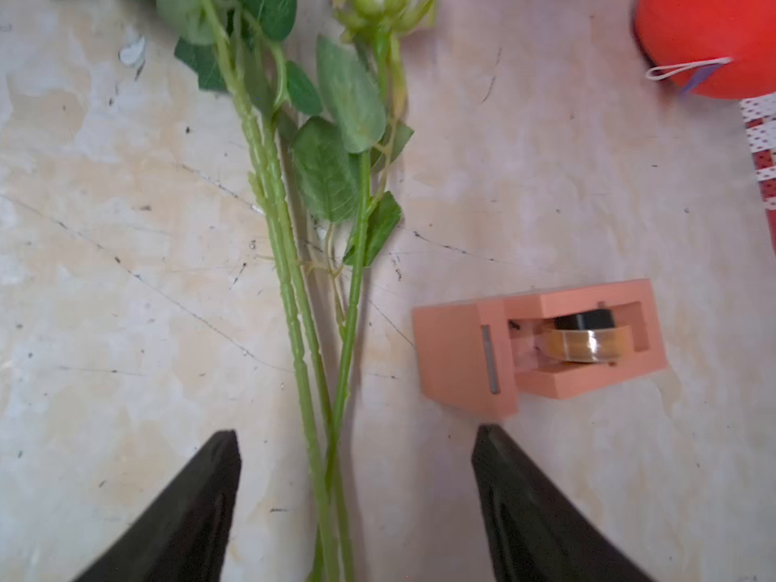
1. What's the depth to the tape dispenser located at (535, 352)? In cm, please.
18 centimetres.
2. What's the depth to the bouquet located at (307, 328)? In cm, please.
18 centimetres.
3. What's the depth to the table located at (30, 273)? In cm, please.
15 centimetres.
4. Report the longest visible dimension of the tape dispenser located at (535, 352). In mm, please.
129 millimetres.
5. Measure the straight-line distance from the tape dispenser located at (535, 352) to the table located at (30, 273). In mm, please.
229 millimetres.
